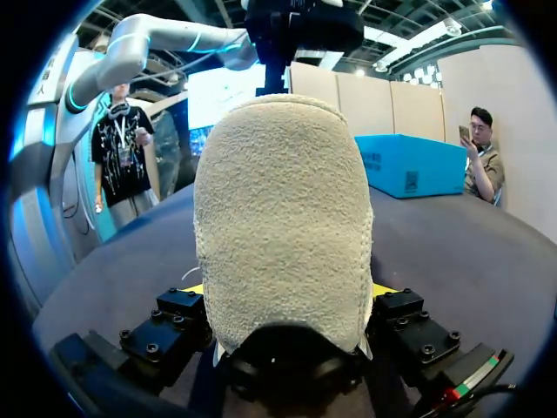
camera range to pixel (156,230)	277 mm
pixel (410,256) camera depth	167 mm
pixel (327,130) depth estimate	62 mm
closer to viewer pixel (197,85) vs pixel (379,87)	Pixel (197,85)
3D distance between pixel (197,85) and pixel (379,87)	2231 mm
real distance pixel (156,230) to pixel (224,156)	321 mm
